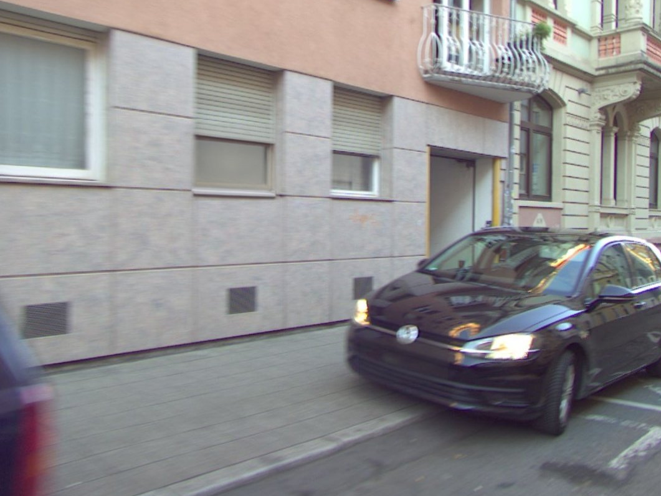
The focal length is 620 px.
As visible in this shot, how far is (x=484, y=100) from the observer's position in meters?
10.7

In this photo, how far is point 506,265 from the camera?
7.05m

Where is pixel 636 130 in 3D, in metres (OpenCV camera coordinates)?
(7.29, -2.75, 16.13)

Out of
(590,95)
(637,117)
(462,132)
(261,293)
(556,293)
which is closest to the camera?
(556,293)

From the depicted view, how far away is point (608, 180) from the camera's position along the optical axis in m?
15.5

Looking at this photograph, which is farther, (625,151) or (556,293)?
(625,151)

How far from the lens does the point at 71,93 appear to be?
218 inches

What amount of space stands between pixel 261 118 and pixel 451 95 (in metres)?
3.88

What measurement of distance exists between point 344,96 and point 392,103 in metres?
0.87

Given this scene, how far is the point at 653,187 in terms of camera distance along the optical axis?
18.7 metres

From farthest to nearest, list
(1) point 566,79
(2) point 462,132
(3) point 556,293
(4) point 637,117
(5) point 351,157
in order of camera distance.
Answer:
(4) point 637,117 > (1) point 566,79 > (2) point 462,132 > (5) point 351,157 > (3) point 556,293

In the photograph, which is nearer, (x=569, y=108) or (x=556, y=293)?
(x=556, y=293)

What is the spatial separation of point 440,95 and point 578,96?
5.41 meters

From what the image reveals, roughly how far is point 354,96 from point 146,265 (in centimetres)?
404

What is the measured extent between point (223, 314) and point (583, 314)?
3.43 metres

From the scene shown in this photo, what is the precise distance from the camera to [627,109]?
15970mm

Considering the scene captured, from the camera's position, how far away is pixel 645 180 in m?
17.0

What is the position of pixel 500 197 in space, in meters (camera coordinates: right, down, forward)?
(2.92, -0.85, 11.35)

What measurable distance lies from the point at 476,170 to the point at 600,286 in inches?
256

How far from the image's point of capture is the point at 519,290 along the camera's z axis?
16.7 feet

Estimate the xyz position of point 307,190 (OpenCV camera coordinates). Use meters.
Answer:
(-0.29, -0.66, 7.54)

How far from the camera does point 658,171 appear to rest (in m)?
19.1
